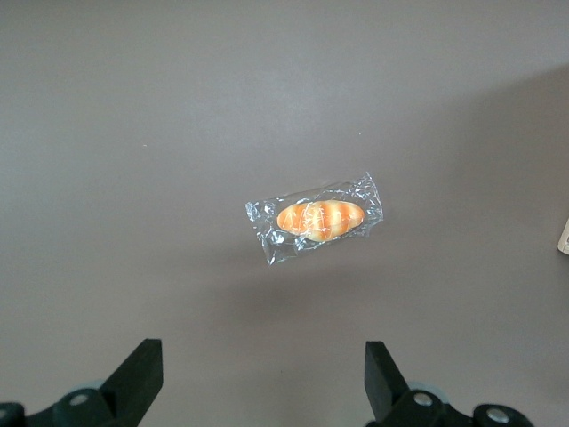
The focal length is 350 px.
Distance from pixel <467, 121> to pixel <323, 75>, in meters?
0.232 m

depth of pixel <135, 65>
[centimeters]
51.2 cm

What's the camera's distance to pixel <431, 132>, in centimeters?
52.8 cm

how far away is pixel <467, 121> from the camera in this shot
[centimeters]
52.7 cm

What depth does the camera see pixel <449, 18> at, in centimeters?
50.4 cm

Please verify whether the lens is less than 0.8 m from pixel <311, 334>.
Yes

